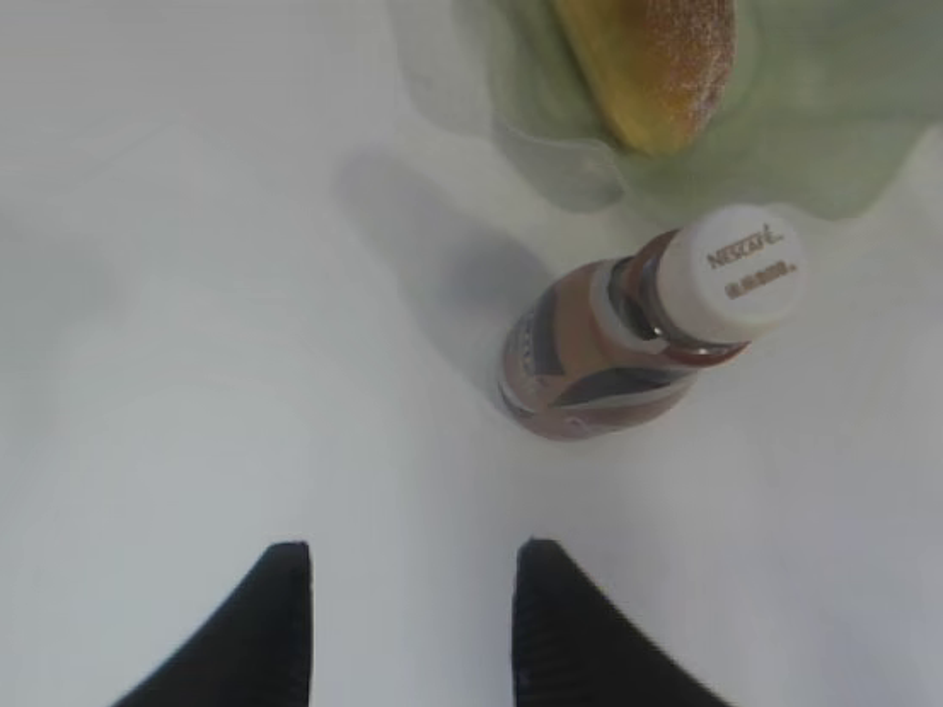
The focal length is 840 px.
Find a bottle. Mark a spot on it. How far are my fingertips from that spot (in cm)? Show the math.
Where the fingertips would meet: at (413, 601), depth: about 12.0 cm
Bottle: at (611, 348), depth: about 24.9 cm
Forward = object depth - fingertip depth = 24.9 - 12.0 = 12.9 cm
Right of the fingertips: about 6.1 cm
Down from the fingertips: about -4.1 cm
Total distance = sqrt(forward^2 + right^2 + down^2) = sqrt(12.9^2 + 6.1^2 + (-4.1)^2) = 14.8 cm
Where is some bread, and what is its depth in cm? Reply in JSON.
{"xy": [657, 58], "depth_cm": 32.5}
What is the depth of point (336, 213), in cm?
36.7
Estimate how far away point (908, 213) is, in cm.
39.5
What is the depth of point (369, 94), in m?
0.378
